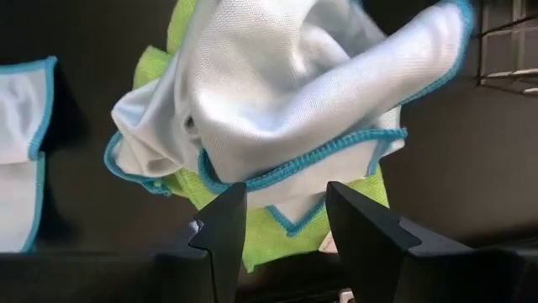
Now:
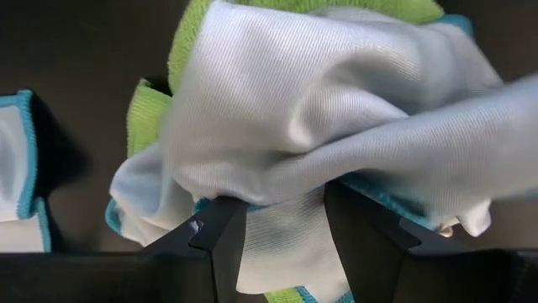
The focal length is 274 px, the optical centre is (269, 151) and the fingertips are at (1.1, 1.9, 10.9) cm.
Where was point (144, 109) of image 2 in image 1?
[146, 65]
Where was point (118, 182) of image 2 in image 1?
[117, 107]
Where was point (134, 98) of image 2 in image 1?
[142, 56]
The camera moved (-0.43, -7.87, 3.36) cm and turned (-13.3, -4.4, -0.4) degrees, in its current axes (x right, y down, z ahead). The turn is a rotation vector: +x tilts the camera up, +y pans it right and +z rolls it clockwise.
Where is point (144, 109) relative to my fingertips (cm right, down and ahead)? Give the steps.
Same point in image 1: (146, 65)
Lens distortion: small
Without the rotation = (146, 65) rotated by (13.3, 4.4, 0.4) degrees = (160, -8)
Shift in y = -8 - 109 = -117 px
Pixels from centre = -8 - 151 = -159 px
Depth = (focal length · move down - pixels from centre · move ahead) / shift = (274 · (-7.87) - (-159) · 3.36) / (-117) = (-2156.38 - (-534.24)) / (-117) = -1622.14 / (-117) = 13.9 cm
Right of the camera = (x - centre x) · depth / focal length = (144 - 269) · 13.9 / 274 = -6.3 cm
Down from the camera = (y - centre y) · depth / focal length = (109 - 151) · 13.9 / 274 = -2.1 cm
Offset = (right, down, depth) - fingertips = (-6.3, -2.1, 13.9) - (1.1, 1.9, 10.9) = (-7.4, -4.0, 3.0) cm
Is that point where the fingertips would close? no
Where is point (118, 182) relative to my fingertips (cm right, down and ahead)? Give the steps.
Same point in image 1: (117, 107)
Lens distortion: small
Without the rotation = (117, 107) rotated by (13.3, 4.4, 0.4) degrees = (135, 40)
Shift in y = 40 - 182 = -142 px
Pixels from centre = 40 - 151 = -111 px
Depth = (focal length · move down - pixels from centre · move ahead) / shift = (274 · (-7.87) - (-111) · 3.36) / (-142) = (-2156.38 - (-372.96)) / (-142) = -1783.42 / (-142) = 12.6 cm
Right of the camera = (x - centre x) · depth / focal length = (118 - 269) · 12.6 / 274 = -6.9 cm
Down from the camera = (y - centre y) · depth / focal length = (182 - 151) · 12.6 / 274 = 1.4 cm
Offset = (right, down, depth) - fingertips = (-6.9, 1.4, 12.6) - (1.1, 1.9, 10.9) = (-8.0, -0.5, 1.7) cm
Is that point where the fingertips would close? no
